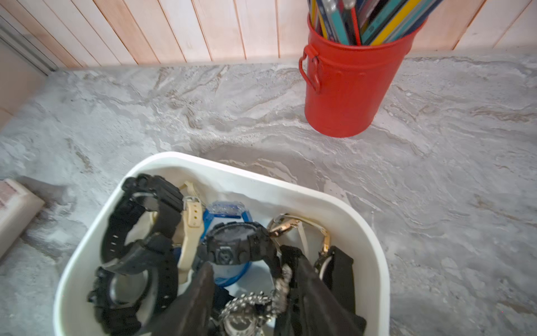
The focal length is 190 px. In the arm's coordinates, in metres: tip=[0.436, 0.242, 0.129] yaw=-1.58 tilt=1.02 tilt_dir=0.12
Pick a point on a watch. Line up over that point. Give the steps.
Watch: pixel (150, 194)
Where the gripper would land: (273, 277)
Gap right in the image ≈ -0.106 m
Gap up in the image ≈ 0.060 m
Image right, in the arm's axes = (cos(yaw), sin(yaw)) = (cos(-1.58), sin(-1.58)) = (-0.009, -1.000)
Image up, in the arm's axes = (-sin(yaw), cos(yaw)) = (1.000, -0.009)
Move = gap right × image right + gap up × image up = -0.106 × (-0.009, -1.000) + 0.060 × (1.000, -0.009) = (0.061, 0.105) m
Target = tip + move = (0.436, 0.242) + (0.061, 0.105) = (0.497, 0.347) m
Distance to move = √(0.061² + 0.105²) = 0.121 m
Lined up already (within 0.02 m)? 0.121 ≥ 0.02, so no
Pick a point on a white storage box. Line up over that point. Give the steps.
White storage box: pixel (269, 196)
Where the gripper would land: (273, 277)
Gap right in the image ≈ -0.004 m
Gap up in the image ≈ 0.064 m
Image right, in the arm's axes = (cos(yaw), sin(yaw)) = (cos(-1.58), sin(-1.58)) = (-0.009, -1.000)
Image up, in the arm's axes = (-sin(yaw), cos(yaw)) = (1.000, -0.009)
Move = gap right × image right + gap up × image up = -0.004 × (-0.009, -1.000) + 0.064 × (1.000, -0.009) = (0.064, 0.003) m
Target = tip + move = (0.436, 0.242) + (0.064, 0.003) = (0.500, 0.245) m
Distance to move = √(0.064² + 0.003²) = 0.064 m
Lined up already (within 0.02 m)? 0.064 ≥ 0.02, so no
